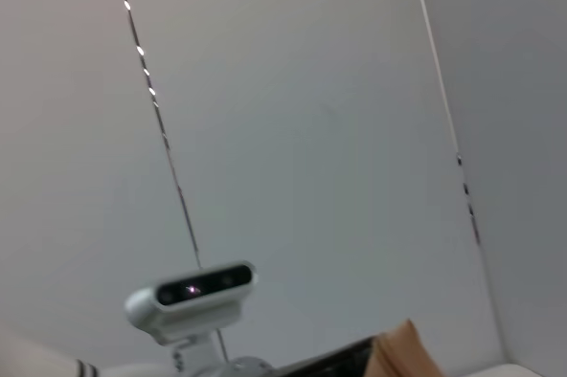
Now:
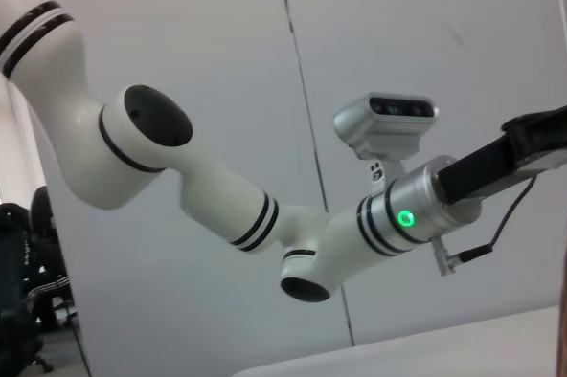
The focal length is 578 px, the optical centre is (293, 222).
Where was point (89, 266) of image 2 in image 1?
out of view
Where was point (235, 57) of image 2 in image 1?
[93, 151]
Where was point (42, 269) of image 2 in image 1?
out of view
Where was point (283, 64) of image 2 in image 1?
[149, 154]
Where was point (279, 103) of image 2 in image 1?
[147, 196]
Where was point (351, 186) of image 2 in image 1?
hidden
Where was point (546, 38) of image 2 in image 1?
[421, 109]
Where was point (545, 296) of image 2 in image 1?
[444, 370]
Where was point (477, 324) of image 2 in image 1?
out of view
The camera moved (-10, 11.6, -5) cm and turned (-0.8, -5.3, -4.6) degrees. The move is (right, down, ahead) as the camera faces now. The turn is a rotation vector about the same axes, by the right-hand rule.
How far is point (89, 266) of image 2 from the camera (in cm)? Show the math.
Same point in image 1: out of view, so can't triangulate
Estimated depth: about 86.6 cm
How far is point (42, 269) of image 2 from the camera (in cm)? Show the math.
Same point in image 1: out of view, so can't triangulate
Estimated depth: about 380.3 cm
